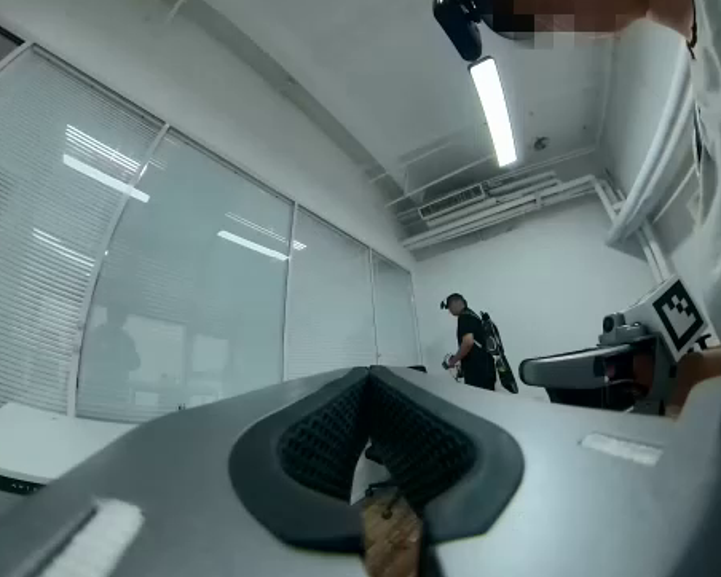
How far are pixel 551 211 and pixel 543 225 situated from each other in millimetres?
277

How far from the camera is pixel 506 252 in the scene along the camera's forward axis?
310.2 cm

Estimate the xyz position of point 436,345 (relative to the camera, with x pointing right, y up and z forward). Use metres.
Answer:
(1.042, -0.807, 3.276)

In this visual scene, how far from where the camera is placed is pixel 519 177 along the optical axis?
2669 millimetres

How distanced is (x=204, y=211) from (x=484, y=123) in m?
2.915

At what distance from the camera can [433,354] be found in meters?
3.253

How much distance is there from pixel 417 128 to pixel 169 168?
7.977 ft

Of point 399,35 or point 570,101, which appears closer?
point 399,35

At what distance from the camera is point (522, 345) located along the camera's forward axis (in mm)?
2728

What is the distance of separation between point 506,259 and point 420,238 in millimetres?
1297

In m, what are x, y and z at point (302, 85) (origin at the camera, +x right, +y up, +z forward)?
(-0.555, 1.805, 1.676)

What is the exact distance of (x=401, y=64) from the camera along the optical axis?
1.593 m

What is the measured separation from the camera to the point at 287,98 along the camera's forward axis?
1.958 metres

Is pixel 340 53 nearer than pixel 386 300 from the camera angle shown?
Yes

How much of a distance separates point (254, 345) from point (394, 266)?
2205 millimetres

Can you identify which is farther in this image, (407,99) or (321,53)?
(407,99)

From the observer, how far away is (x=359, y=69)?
5.402ft

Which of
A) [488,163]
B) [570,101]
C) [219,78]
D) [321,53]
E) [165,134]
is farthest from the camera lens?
[488,163]

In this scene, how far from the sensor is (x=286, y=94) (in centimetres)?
191.8

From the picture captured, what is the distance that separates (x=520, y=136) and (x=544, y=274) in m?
1.854

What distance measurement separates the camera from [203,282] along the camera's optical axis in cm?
118.2

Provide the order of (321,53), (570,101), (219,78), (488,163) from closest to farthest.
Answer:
(219,78) < (321,53) < (570,101) < (488,163)

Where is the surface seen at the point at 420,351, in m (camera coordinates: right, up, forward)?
(0.806, -0.875, 3.242)
